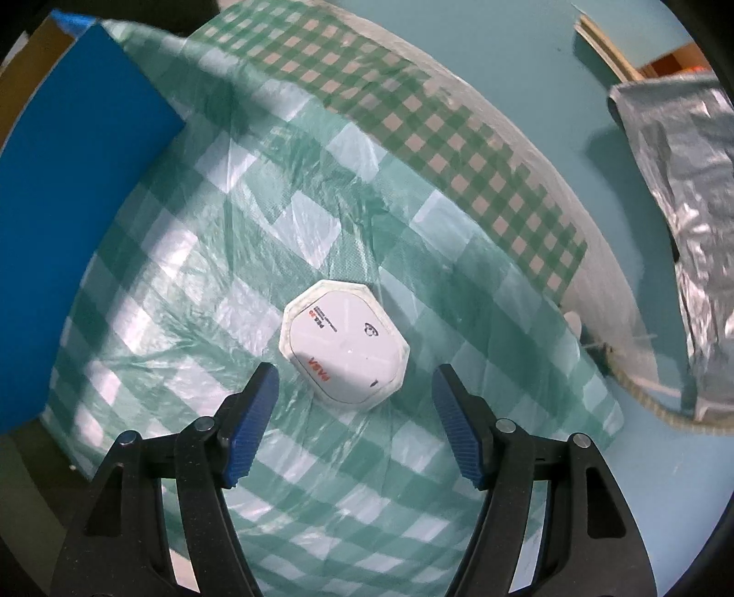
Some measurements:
Roughly how far is pixel [367, 167] from pixel [372, 471] in the actual scene? No need to be exact. Write numbers in words.
=> one hundred eighty-eight millimetres
Pixel [372, 471]: more than 200 millimetres from the lens or not? Reply YES or NO.
=> NO
From the camera, how far is pixel [271, 522]? No need to be exact. Write numbers in words.
=> one hundred fifty-six millimetres
